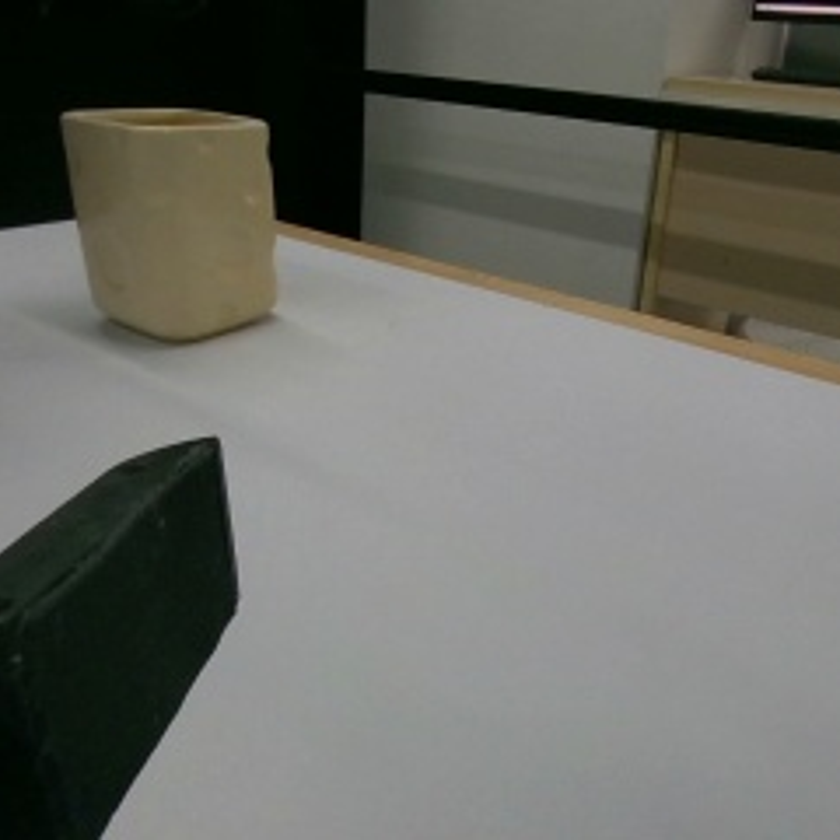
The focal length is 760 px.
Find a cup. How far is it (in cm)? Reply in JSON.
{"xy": [173, 218], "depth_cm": 37.3}
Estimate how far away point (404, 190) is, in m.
1.845
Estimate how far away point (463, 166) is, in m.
1.732
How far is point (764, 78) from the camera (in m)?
1.541
